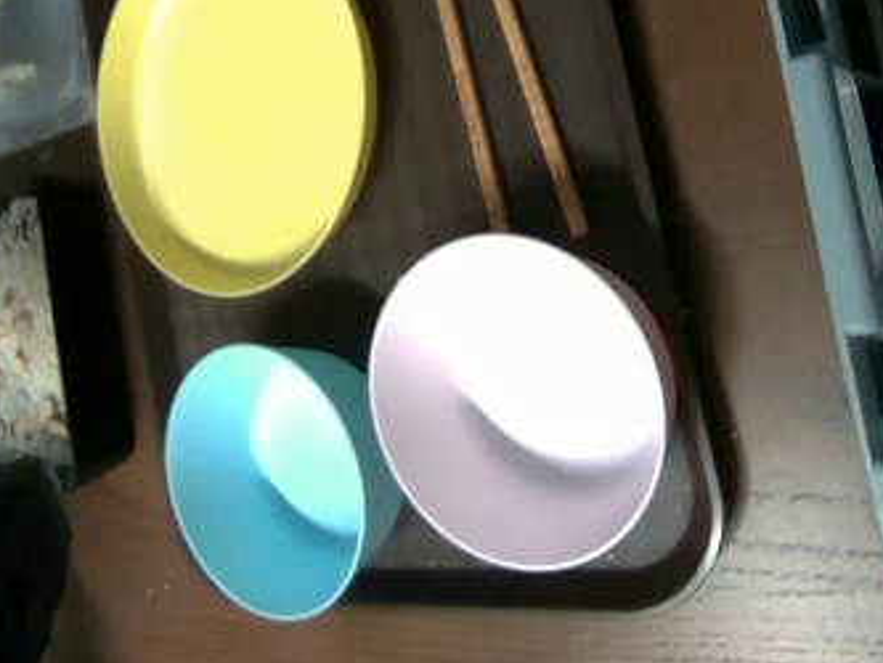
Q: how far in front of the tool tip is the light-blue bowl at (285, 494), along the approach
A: 257 millimetres
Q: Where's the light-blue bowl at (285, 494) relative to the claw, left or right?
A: left
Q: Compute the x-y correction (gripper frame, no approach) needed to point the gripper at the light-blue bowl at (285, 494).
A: 96 millimetres left, 232 millimetres down
